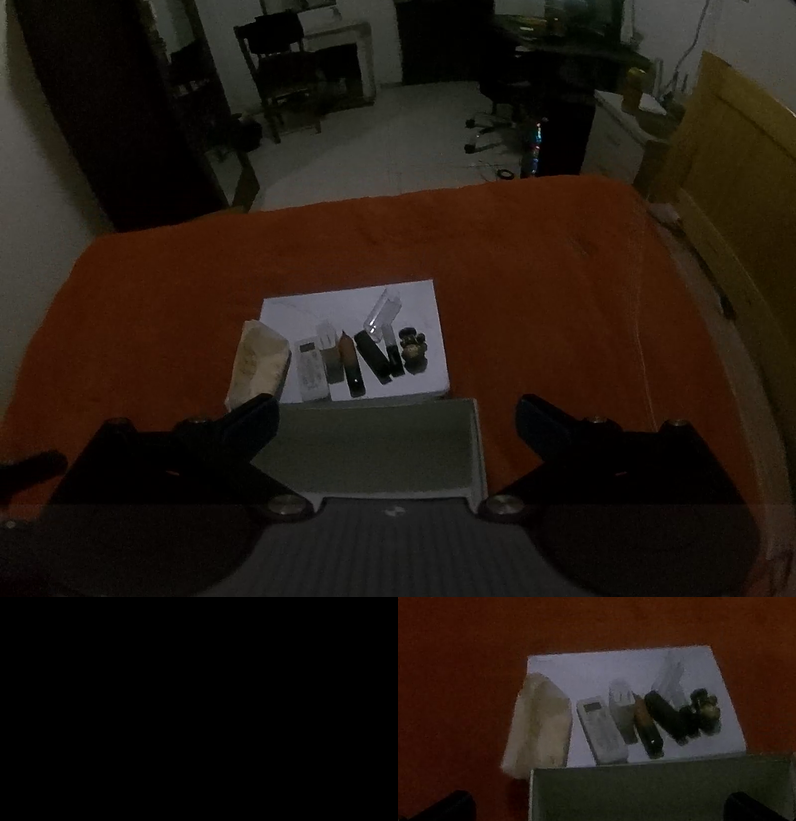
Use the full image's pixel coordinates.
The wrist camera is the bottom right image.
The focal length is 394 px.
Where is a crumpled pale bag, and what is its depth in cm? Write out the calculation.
Location: (541, 730)
Opposite edges: (512, 722), (570, 736)
Size in pixels = √((570 - 512)² + (736 - 722)²) = 60 px
Real size ≈ 8.8 cm
Distance from the camera = focal length · real size / size in pixels = 394 · 8.8 / 60 = 57.8 cm
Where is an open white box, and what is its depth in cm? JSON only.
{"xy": [660, 812], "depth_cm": 54.5}
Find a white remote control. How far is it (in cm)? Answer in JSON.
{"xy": [600, 730], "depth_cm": 58.8}
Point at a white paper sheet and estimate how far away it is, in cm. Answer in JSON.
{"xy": [598, 665], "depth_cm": 69.4}
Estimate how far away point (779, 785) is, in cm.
50.3
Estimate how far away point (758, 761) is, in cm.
47.7
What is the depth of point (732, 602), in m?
0.850
